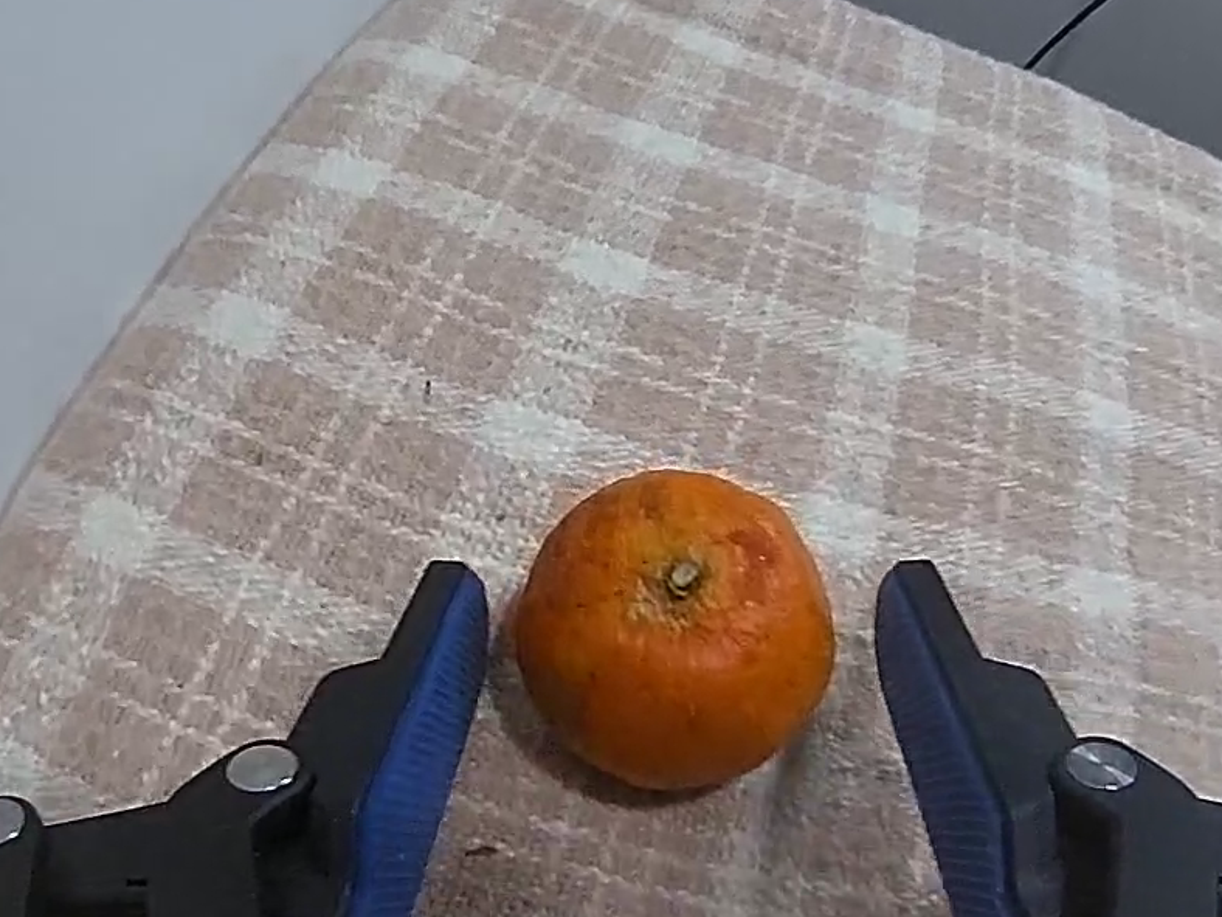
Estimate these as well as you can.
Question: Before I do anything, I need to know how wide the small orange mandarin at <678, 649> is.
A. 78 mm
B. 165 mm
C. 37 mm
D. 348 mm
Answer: C. 37 mm

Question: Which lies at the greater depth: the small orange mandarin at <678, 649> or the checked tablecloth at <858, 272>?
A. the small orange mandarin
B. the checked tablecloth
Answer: B. the checked tablecloth

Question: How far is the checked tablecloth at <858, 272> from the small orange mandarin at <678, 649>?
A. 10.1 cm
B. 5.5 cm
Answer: A. 10.1 cm

